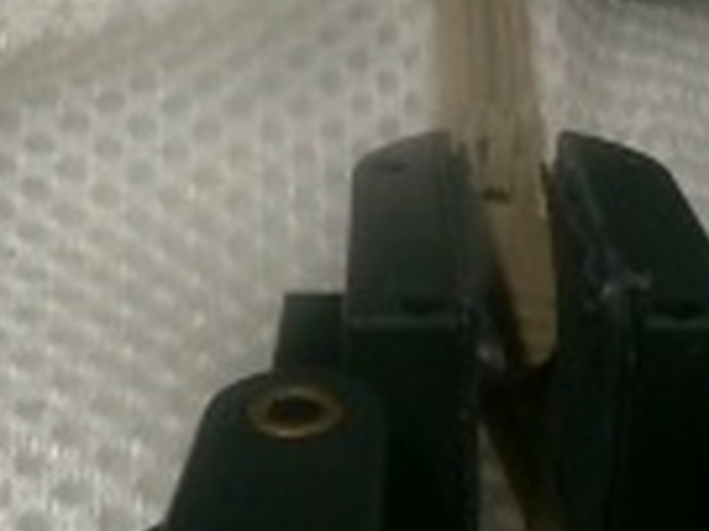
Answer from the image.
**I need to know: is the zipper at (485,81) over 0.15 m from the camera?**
No

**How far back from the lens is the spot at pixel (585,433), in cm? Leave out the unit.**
8.3

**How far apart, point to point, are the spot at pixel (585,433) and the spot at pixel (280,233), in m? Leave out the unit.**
0.035

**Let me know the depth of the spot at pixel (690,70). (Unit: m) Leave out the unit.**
0.130

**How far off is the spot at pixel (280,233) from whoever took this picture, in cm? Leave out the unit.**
10.4

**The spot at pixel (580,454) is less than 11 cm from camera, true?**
Yes

